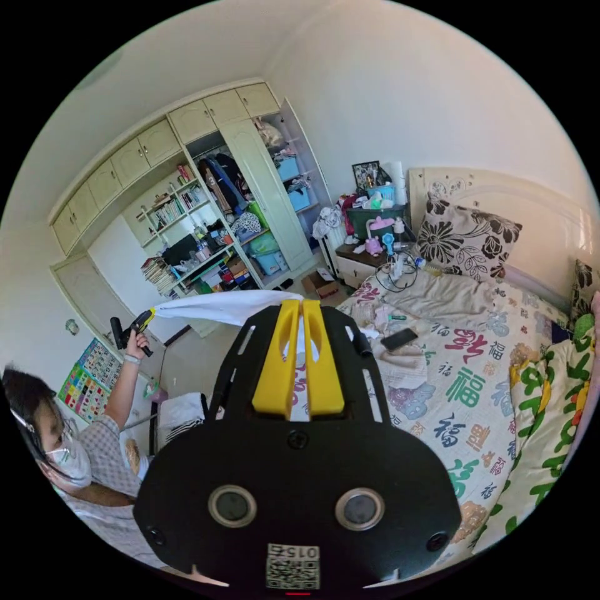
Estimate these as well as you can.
What depth does the camera see the surface at [420, 405] at (millimeters)? No need to be exact. Number only. -> 488
I wonder if the surface at [266, 330] is further away from the camera than the surface at [282, 279]. Write 1 for yes and 0 for no. -> 0
Identify the one closer to the camera: the surface at [438, 419] or the surface at [422, 328]. -> surface at [438, 419]
Tell me whether the surface at [162, 339] is closer to the camera than the surface at [162, 215]. Write 1 for yes and 0 for no. -> 0
Give me the direct distance from the surface at [162, 339] to the surface at [162, 215]. Report lengths in millimeters. No need to be exact. Number only. -> 2001
Estimate the true distance between the surface at [438, 419] and the surface at [282, 279]. Report lengths in millimeters. No need to be exact. Number only. -> 2295
